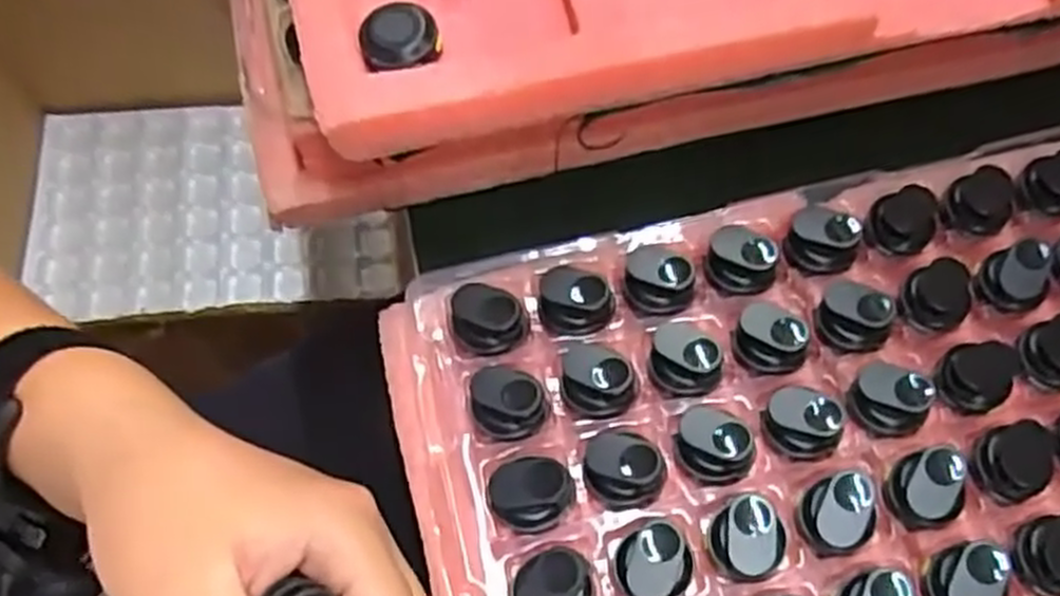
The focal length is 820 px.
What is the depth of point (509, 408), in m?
0.31
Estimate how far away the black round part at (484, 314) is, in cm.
32.8
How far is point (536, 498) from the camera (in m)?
0.29
